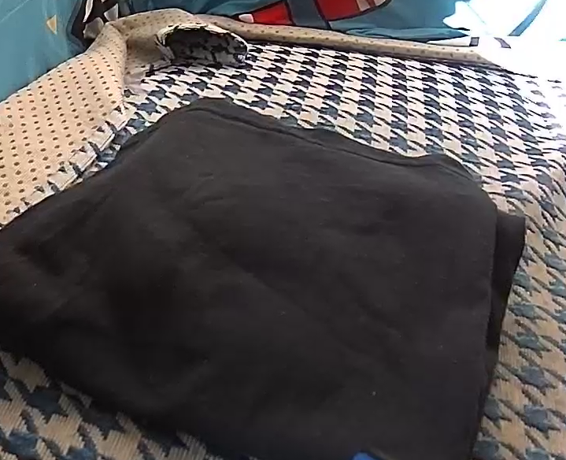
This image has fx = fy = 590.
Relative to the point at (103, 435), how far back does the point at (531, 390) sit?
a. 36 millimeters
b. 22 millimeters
a. 36 millimeters
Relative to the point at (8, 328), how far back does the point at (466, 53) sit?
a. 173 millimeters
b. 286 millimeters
b. 286 millimeters
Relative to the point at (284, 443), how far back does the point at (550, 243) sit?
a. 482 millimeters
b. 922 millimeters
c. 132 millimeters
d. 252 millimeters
c. 132 millimeters
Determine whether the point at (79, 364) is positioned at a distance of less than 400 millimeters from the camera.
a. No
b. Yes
b. Yes
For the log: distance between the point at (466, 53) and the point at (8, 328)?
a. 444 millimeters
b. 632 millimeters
a. 444 millimeters
